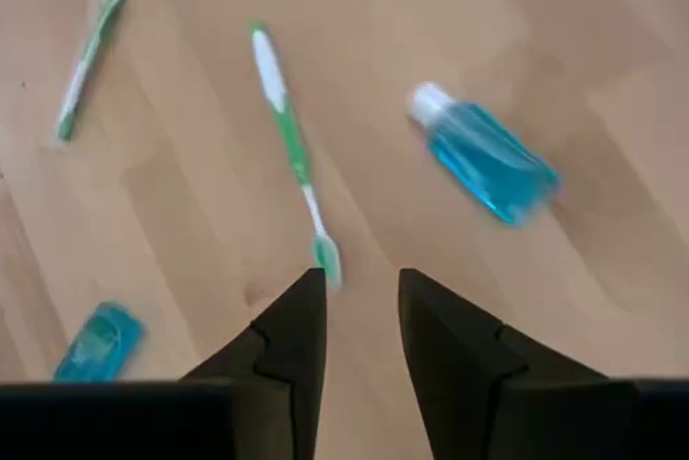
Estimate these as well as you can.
1. With a gradient filter shading the lower part of the frame, which of the blue bottle near (495, 167) or the green toothbrush near (326, 256) receives heavier shading?
the green toothbrush
2. If I put my fingers on the left side of the green toothbrush near (326, 256), from the camera's view, are they between the green toothbrush near (326, 256) and the blue bottle near (495, 167)?
no
3. If a robot asked for the rightmost of the green toothbrush near (326, 256) and the blue bottle near (495, 167) picked the green toothbrush near (326, 256), did it make a mistake?
yes
4. If fog creeps into the image from the bottom edge, which of the white cap near (428, 100) or the green toothbrush near (326, 256) is swallowed first?
the green toothbrush
